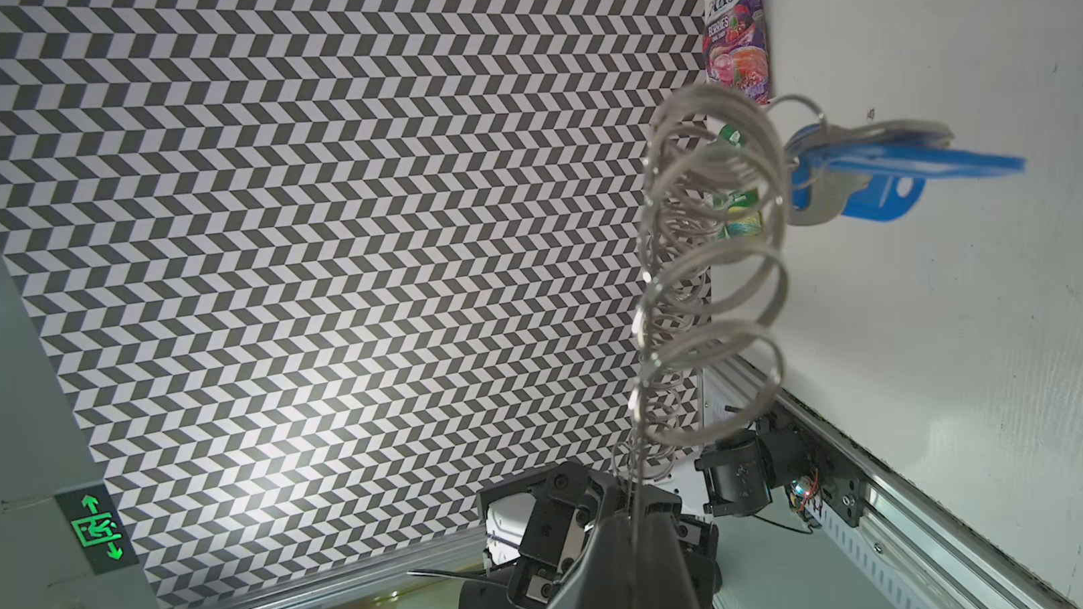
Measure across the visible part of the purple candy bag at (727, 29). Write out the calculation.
Actual span ≈ 7.3 cm
Edge pixels: (705, 31), (763, 27)
Span in the image = √((763 − 705)² + (31 − 27)²) = 58 px
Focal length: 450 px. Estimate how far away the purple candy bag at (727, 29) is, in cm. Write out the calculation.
Depth = focal length × actual span / span in the image = 450 × 7.3 / 58 = 56.6 cm
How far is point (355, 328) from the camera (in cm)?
63.2
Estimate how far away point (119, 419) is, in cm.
57.1
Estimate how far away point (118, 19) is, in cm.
48.7
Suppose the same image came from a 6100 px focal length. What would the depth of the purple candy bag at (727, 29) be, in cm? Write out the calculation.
Depth = focal length × actual span / span in the image = 6100 × 7.3 / 58 = 767.8 cm
